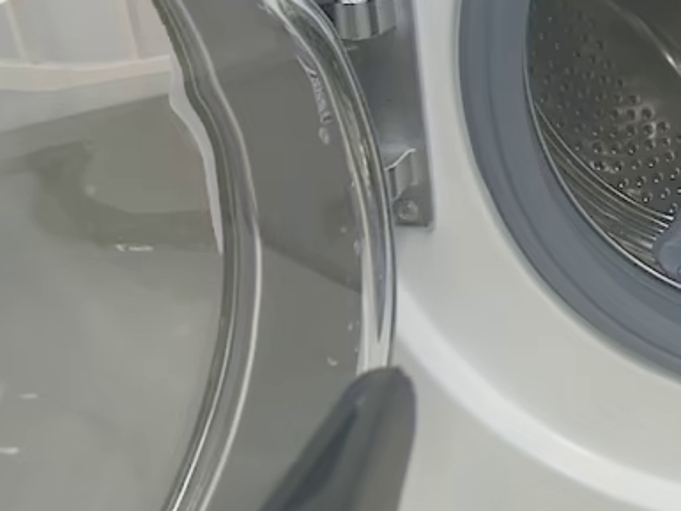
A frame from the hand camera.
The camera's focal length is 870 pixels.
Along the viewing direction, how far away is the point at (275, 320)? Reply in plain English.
Seen from the camera, the point at (275, 320) lies at a depth of 317 mm.
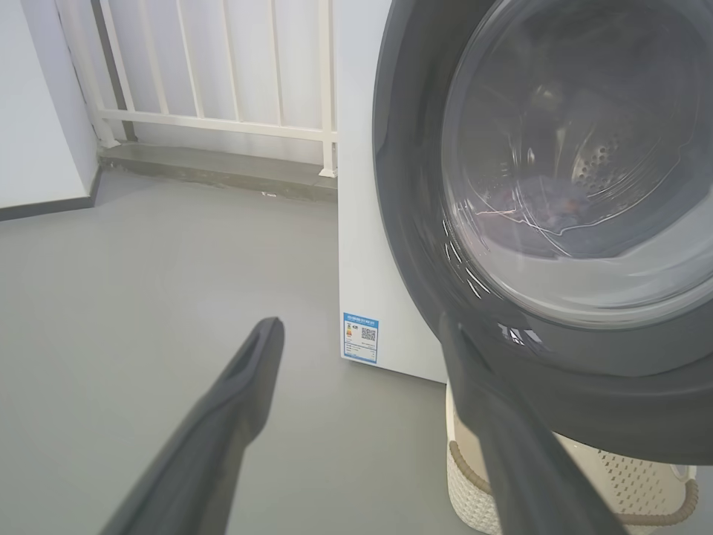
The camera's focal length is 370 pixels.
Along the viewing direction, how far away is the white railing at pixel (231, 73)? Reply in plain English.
Seen from the camera, the white railing at pixel (231, 73) lies at a depth of 1269 mm.
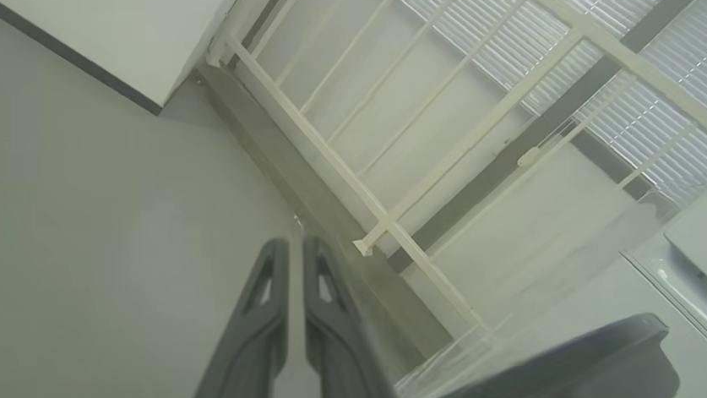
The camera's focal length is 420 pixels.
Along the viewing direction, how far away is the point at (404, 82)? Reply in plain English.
Seen from the camera, the point at (404, 82) lies at a depth of 1326 mm.
